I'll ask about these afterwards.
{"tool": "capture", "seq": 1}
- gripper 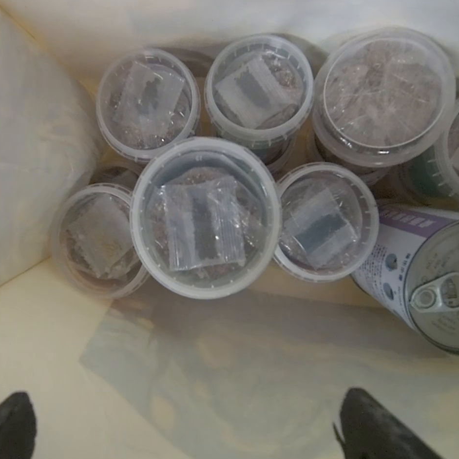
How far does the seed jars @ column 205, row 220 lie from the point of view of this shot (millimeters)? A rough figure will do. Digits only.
153

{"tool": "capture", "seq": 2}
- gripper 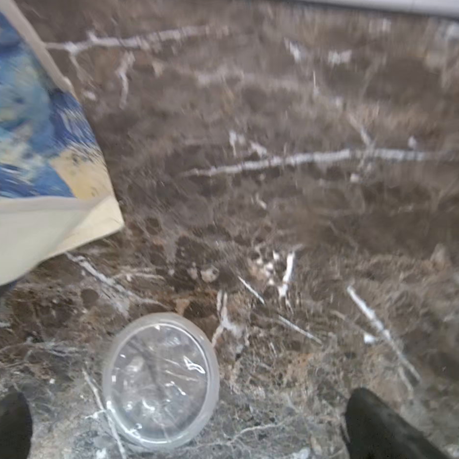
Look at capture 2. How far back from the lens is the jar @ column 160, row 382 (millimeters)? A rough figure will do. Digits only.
218

